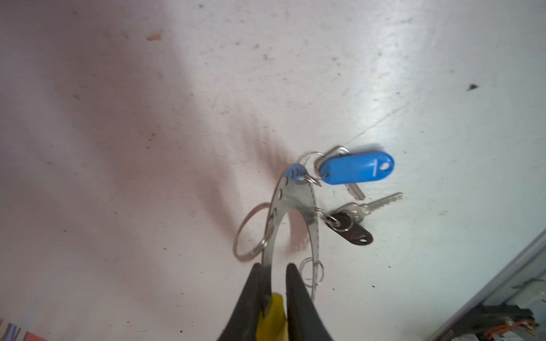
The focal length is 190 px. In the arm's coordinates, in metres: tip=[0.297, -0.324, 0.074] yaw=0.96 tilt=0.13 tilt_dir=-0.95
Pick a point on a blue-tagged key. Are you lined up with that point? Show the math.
Blue-tagged key: at (372, 166)
Where the gripper would land: (273, 277)
Error right in the picture ≈ 0.065 m
Error up in the picture ≈ 0.024 m
Picture right, in the arm's axes = (cos(yaw), sin(yaw)) = (cos(0.96), sin(0.96)) = (0.574, 0.819)
Picture up, in the arm's axes = (-sin(yaw), cos(yaw)) = (-0.819, 0.574)
Move = error right × picture right + error up × picture up = 0.065 × (0.574, 0.819) + 0.024 × (-0.819, 0.574) = (0.018, 0.067) m
Goal = tip + move = (0.297, -0.324) + (0.018, 0.067) = (0.315, -0.257) m
Length of the move = √(0.018² + 0.067²) = 0.069 m
Lined up (within 0.02 m)? 0.069 ≥ 0.02, so no
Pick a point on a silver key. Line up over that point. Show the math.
Silver key: at (359, 211)
Where the gripper would land: (273, 277)
Error right in the picture ≈ 0.071 m
Error up in the picture ≈ -0.025 m (measured in the arm's xy plane; from this camera angle, the point appears above the landing spot)
Picture right, in the arm's axes = (cos(yaw), sin(yaw)) = (cos(0.96), sin(0.96)) = (0.574, 0.819)
Picture up, in the arm's axes = (-sin(yaw), cos(yaw)) = (-0.819, 0.574)
Move = error right × picture right + error up × picture up = 0.071 × (0.574, 0.819) + (-0.025) × (-0.819, 0.574) = (0.061, 0.044) m
Goal = tip + move = (0.297, -0.324) + (0.061, 0.044) = (0.358, -0.280) m
Length of the move = √(0.061² + 0.044²) = 0.075 m
Lined up before the move (within 0.02 m)? 0.075 ≥ 0.02, so no
